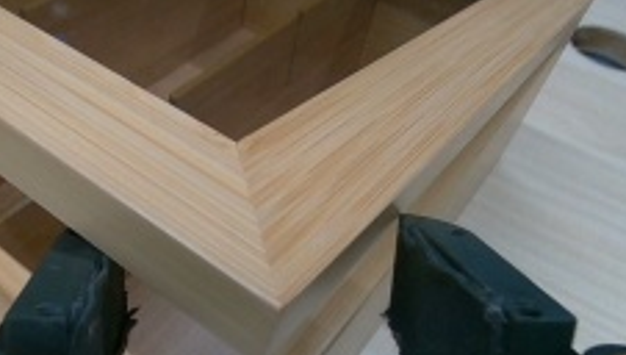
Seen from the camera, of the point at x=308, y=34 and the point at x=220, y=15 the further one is the point at x=220, y=15.
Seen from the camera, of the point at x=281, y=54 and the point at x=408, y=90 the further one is the point at x=281, y=54.
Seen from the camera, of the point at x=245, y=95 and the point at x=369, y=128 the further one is the point at x=245, y=95.
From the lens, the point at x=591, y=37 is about 42.7 cm away.
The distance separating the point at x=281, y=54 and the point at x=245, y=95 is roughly 2.2 cm.
